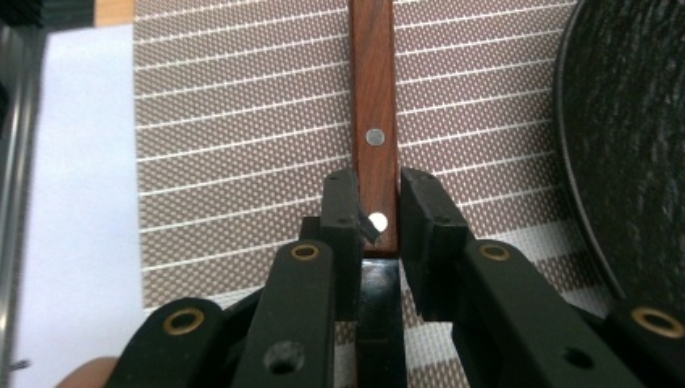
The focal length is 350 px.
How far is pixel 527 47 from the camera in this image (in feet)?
0.46

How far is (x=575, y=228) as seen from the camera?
0.388ft

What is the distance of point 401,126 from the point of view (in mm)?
129

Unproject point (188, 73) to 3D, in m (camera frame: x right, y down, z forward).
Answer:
(-0.060, -0.047, 0.136)

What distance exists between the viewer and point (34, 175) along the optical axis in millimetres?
123

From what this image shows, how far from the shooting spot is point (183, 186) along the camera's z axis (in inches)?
4.79

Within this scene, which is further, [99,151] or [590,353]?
[99,151]

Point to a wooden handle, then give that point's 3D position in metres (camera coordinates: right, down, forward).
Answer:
(372,104), at (0.009, -0.026, 0.102)

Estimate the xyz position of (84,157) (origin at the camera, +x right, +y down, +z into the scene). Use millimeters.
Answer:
(-93, -13, 125)

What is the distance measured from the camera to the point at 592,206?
9.8 cm

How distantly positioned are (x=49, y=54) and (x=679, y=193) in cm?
23.2

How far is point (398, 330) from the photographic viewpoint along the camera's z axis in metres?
0.09

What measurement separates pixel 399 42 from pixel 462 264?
3.95 inches

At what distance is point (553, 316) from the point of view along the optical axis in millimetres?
56

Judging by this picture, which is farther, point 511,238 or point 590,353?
point 511,238

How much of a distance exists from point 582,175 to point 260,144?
103 mm

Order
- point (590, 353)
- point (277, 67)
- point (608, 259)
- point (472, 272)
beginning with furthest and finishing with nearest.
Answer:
point (277, 67), point (608, 259), point (472, 272), point (590, 353)

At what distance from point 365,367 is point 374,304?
1.5 cm
